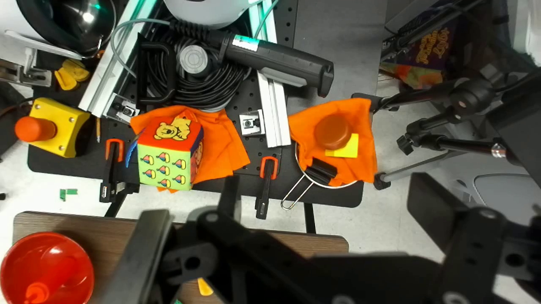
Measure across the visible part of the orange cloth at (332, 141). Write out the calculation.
True span ≈ 14.7 cm
Edge pixels: (328, 102), (337, 185)
Span in pixels = sqrt((337 - 328)^2 + (185 - 102)^2) = 83 px
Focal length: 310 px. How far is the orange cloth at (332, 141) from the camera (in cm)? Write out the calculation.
Distance = focal length * true span / span in pixels = 310 * 14.7 / 83 = 54.9 cm
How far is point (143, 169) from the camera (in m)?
0.45
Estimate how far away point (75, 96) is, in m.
0.53
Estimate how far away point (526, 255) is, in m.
0.11
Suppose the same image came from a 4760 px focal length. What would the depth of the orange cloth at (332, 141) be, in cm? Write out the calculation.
Distance = focal length * true span / span in pixels = 4760 * 14.7 / 83 = 843.0 cm
